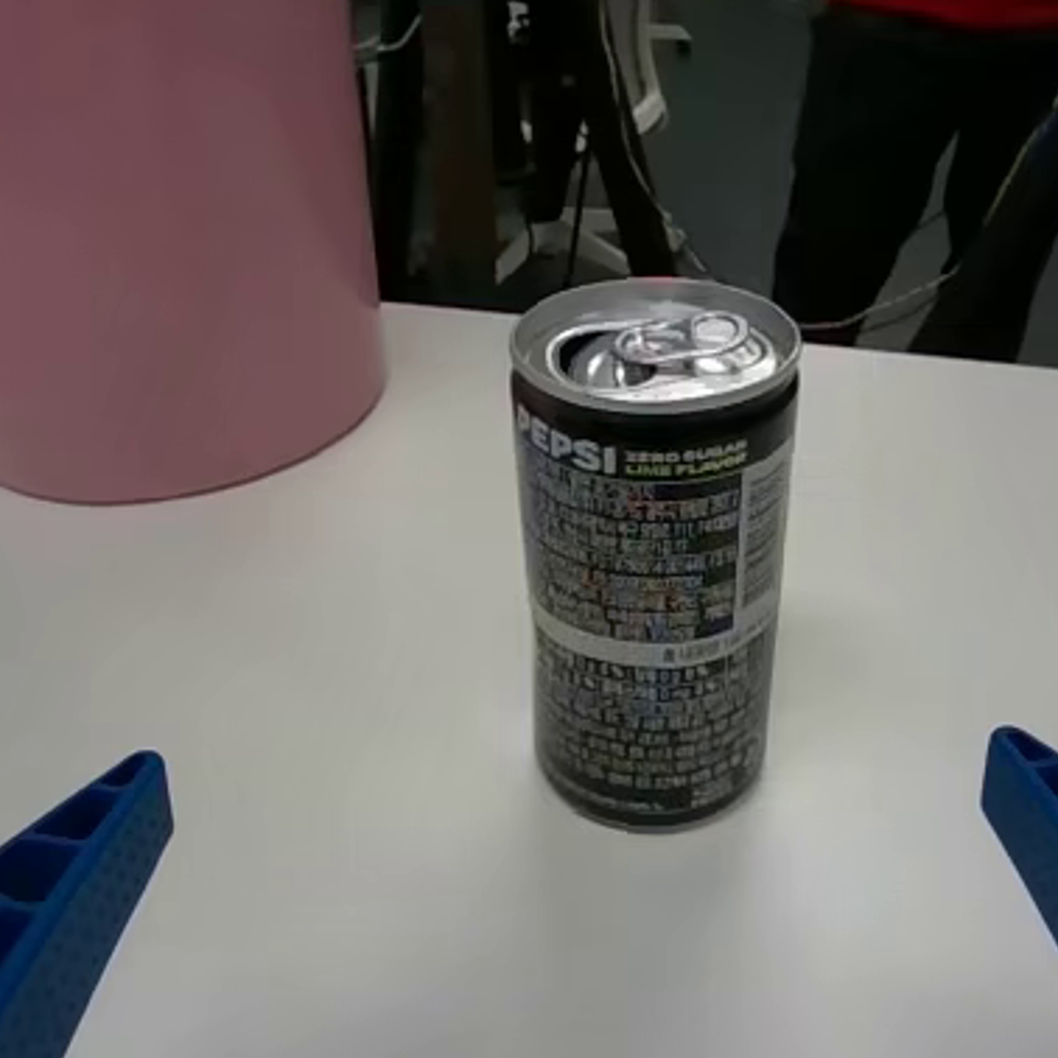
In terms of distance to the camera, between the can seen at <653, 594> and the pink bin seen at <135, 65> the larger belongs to the pink bin.
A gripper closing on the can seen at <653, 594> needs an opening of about 4.8cm.
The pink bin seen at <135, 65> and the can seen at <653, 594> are 19.6cm apart.
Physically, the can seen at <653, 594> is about 11.3cm in length.
